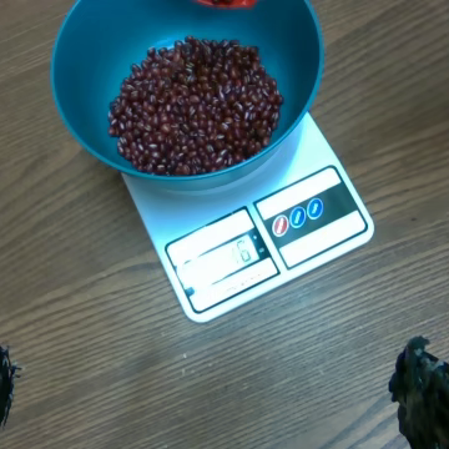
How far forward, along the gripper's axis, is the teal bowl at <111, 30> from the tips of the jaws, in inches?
9.8 in
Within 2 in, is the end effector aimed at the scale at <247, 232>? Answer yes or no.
no
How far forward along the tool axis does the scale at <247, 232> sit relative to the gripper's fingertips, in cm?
19.4 cm
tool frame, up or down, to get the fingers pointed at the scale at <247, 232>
down
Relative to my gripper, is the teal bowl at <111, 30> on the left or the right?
left
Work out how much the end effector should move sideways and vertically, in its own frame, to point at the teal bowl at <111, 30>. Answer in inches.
2.7 in left; 2.8 in up
